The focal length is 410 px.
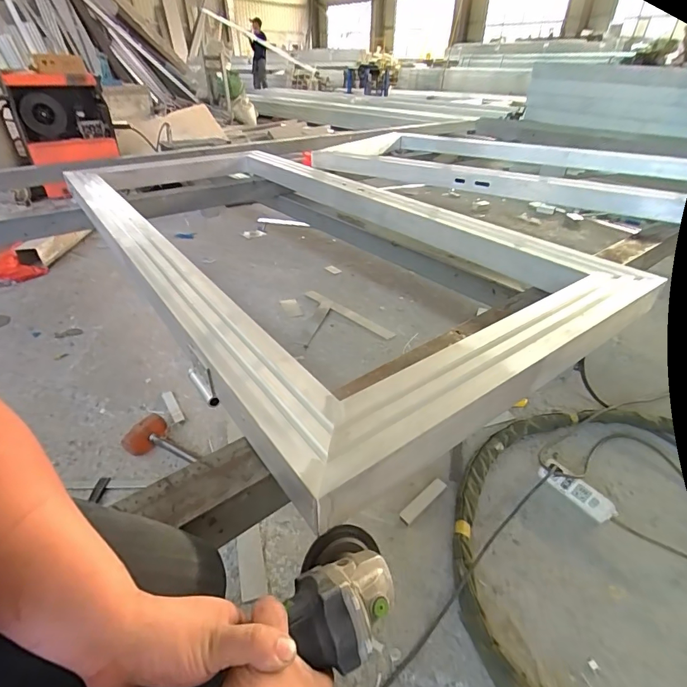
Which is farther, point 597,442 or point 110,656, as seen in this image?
point 597,442

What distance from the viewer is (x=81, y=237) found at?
2222 millimetres

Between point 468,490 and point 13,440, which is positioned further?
point 468,490

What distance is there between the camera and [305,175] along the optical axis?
5.056 ft

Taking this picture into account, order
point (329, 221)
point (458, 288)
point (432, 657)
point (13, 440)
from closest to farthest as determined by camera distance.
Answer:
point (13, 440) < point (432, 657) < point (458, 288) < point (329, 221)

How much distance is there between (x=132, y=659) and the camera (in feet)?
0.86

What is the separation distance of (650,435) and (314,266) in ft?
5.01

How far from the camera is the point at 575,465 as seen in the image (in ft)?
3.48

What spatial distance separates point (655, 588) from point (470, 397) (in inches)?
28.00

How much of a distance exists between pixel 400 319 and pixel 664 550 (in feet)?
3.43

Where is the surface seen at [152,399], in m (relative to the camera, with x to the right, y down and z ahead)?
(-0.577, 0.170, 1.228)

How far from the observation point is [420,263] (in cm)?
137.5

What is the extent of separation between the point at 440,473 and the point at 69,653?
2.864 feet

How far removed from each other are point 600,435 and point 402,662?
0.81 m

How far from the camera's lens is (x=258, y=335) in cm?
63.4

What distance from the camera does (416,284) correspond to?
6.704ft

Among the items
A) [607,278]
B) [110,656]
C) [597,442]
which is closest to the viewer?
[110,656]

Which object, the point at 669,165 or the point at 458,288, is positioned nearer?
the point at 458,288

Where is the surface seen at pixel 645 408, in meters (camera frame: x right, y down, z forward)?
(0.882, 0.188, 1.185)

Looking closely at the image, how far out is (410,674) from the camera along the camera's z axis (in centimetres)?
69.3

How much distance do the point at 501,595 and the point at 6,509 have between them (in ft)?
2.77

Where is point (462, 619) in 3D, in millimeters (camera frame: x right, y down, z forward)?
(221, 513, 756)

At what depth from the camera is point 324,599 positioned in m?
0.33
